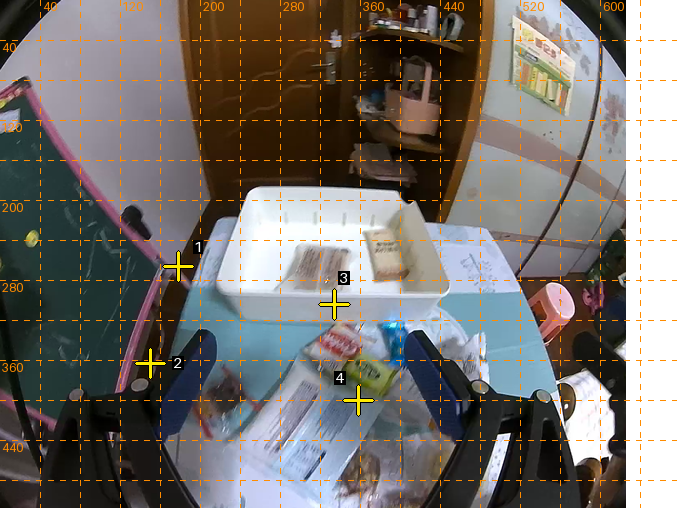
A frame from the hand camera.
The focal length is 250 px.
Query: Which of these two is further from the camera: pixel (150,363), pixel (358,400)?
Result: pixel (150,363)
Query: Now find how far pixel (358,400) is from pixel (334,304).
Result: 12.6cm
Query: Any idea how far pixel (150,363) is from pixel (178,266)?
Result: 53.2cm
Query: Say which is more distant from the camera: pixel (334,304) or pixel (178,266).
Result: pixel (178,266)
